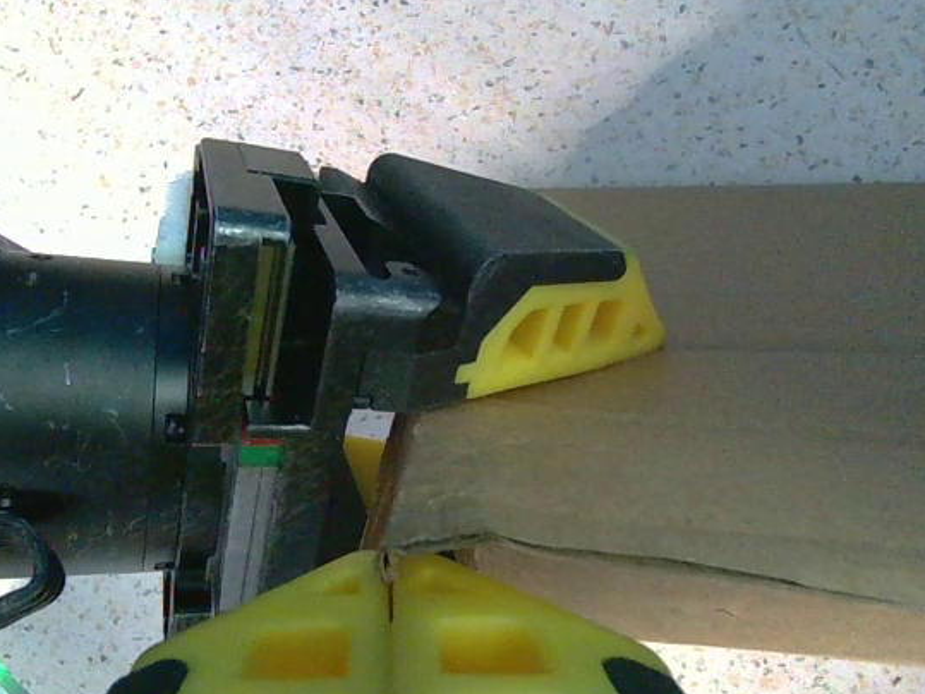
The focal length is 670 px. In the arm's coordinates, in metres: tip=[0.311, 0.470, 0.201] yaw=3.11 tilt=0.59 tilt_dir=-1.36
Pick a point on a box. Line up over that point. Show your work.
Box: pixel (723, 416)
Spot straight below the gripper: (461, 469)
Gap right in the image ≈ 0.052 m
Gap up in the image ≈ 0.023 m
Image right, in the arm's axes = (cos(yaw), sin(yaw)) = (cos(3.11), sin(3.11)) = (-1.000, 0.032)
Image up, in the arm's axes = (-sin(yaw), cos(yaw)) = (-0.032, -1.000)
Move = gap right × image right + gap up × image up = 0.052 × (-1.000, 0.032) + 0.023 × (-0.032, -1.000) = (-0.053, -0.021) m
Target = tip + move = (0.311, 0.470) + (-0.053, -0.021) = (0.258, 0.449) m
Length of the move = √((-0.053)² + (-0.021)²) = 0.057 m
Lined up already (within 0.02 m)? 0.057 ≥ 0.02, so no
